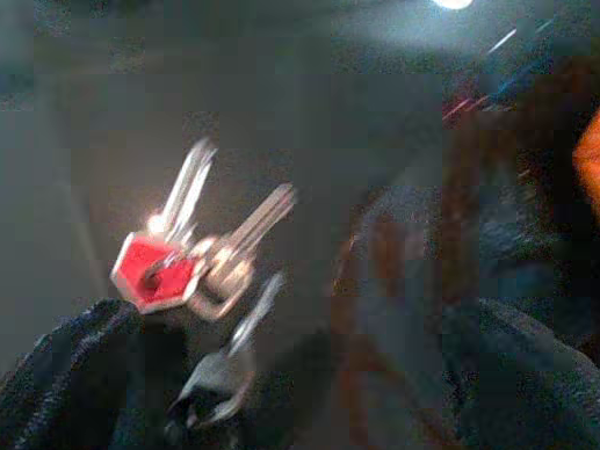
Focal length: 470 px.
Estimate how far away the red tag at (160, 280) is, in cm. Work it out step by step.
Real size ≈ 2.0 cm
Edges: (117, 263), (191, 293)
Apparent size = √((191 − 117)² + (293 − 263)²) = 80 px
Distance = focal length × real size ÷ apparent size = 470 × 2.0 ÷ 80 = 11.8 cm
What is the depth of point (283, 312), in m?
0.13
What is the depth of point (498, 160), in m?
0.15
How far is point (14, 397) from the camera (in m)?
0.07
